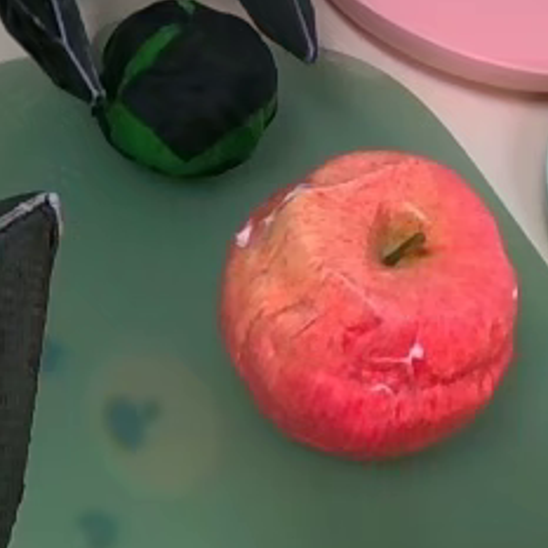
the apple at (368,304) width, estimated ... 3in
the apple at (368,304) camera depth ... 8in
